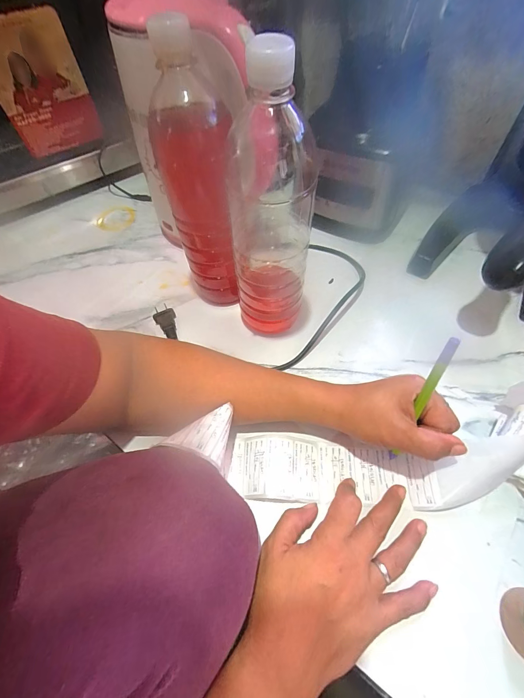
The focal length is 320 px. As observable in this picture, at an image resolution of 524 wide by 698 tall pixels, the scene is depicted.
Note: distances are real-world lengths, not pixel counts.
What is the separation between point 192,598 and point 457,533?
22.7 cm

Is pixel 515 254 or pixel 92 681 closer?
pixel 92 681

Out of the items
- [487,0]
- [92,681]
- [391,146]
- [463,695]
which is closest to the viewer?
[92,681]

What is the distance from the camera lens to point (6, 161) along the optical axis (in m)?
0.50

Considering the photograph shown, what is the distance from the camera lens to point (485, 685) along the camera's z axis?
9.28 inches

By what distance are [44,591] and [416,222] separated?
59.3 cm

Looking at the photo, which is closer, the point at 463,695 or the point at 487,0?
the point at 463,695

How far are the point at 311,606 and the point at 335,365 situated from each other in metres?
0.22

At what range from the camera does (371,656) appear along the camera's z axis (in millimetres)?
242

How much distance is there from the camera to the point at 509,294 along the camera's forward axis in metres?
0.41

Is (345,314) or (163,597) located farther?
(345,314)

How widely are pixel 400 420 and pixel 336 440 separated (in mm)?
84

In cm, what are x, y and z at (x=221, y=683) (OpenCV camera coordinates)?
(-2.5, 20.9, 20.9)

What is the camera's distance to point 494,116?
0.47m

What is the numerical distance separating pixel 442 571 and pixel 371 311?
273 millimetres

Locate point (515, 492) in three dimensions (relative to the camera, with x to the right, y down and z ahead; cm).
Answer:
(22.9, 12.8, 29.5)

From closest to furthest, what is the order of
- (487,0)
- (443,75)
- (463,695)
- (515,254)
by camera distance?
1. (463,695)
2. (515,254)
3. (487,0)
4. (443,75)

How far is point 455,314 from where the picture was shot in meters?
0.40

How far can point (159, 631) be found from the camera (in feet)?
0.59

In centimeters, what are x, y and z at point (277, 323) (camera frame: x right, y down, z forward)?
(1.8, -3.1, 37.4)

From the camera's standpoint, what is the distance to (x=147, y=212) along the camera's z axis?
0.55m

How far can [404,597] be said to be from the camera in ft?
0.82

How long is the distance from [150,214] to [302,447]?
462 millimetres
